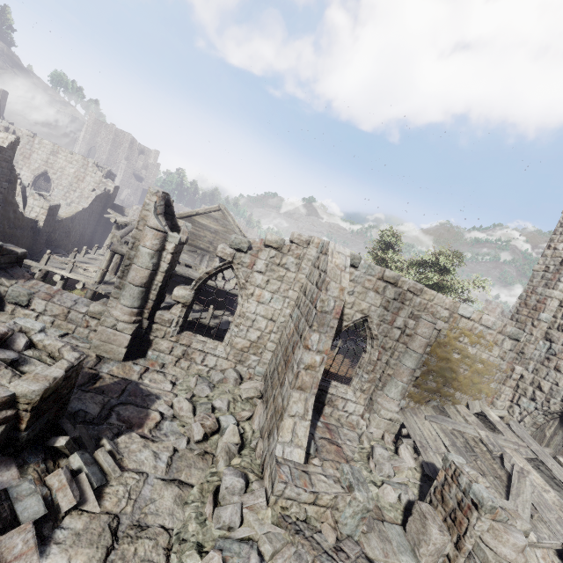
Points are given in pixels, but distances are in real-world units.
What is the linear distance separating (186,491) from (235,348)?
4737 mm

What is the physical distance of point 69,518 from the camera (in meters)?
4.46

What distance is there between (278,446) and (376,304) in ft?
20.4

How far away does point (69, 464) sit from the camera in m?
5.00

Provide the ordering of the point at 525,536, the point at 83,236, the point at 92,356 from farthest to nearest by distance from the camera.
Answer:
the point at 83,236 > the point at 92,356 > the point at 525,536

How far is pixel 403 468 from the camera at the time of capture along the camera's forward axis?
850 centimetres

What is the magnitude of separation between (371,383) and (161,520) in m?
8.22

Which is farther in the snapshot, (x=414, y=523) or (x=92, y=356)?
(x=92, y=356)

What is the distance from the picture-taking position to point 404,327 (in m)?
10.7

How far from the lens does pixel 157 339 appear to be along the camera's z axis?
962 cm

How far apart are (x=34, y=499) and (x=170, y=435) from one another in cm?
289

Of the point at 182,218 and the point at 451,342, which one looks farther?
the point at 182,218

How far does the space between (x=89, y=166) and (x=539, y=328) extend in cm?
3764

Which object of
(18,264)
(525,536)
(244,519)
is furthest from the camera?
(18,264)

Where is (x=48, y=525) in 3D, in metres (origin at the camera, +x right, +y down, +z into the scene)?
(-3.49, 3.66, 4.22)

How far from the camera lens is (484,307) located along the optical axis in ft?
87.7

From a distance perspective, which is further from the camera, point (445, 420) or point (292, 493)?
point (445, 420)

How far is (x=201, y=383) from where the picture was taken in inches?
343

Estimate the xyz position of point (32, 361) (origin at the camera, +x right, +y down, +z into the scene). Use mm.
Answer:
(-4347, 1403, 4906)

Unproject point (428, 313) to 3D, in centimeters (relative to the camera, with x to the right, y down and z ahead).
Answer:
(552, 120, 1055)

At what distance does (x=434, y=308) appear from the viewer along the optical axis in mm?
10781

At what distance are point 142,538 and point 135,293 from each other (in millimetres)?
6067

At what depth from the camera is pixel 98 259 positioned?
1844 cm
